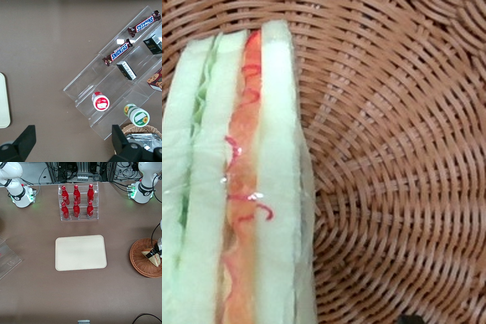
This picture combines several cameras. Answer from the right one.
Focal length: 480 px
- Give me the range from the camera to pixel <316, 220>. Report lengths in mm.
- Roughly 234mm from the viewpoint.
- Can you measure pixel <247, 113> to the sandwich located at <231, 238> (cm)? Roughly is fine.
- 5cm or so.
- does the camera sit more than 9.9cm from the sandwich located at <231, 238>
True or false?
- true
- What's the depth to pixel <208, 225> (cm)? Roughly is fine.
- I'd say 15cm.
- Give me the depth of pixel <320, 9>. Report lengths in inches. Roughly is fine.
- Its depth is about 8in.
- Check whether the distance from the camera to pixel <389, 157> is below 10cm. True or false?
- false
